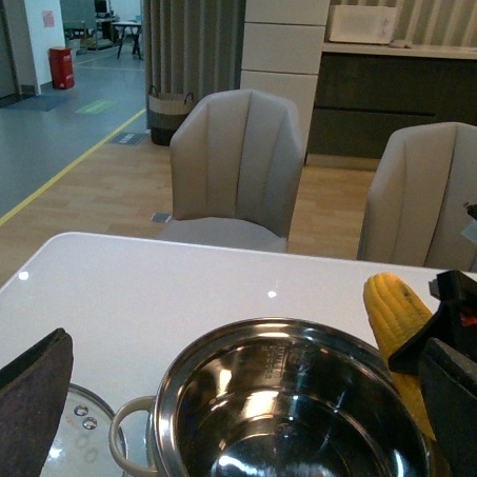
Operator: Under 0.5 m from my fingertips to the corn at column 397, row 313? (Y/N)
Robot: Y.
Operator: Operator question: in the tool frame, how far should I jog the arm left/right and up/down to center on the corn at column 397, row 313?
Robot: 0.128 m right, 0.113 m down.
